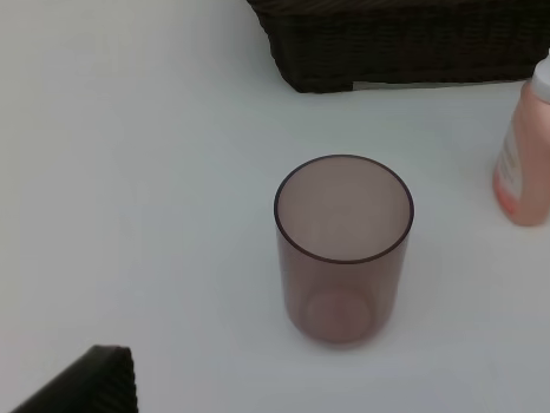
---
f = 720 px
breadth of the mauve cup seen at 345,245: 62mm
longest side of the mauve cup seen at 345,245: 109mm
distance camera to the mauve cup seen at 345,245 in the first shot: 413mm
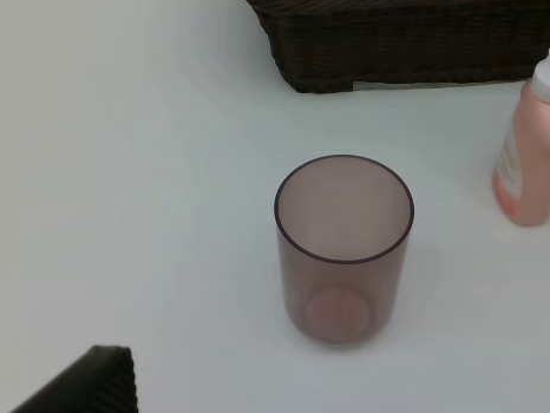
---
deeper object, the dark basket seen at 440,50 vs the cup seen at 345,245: The dark basket
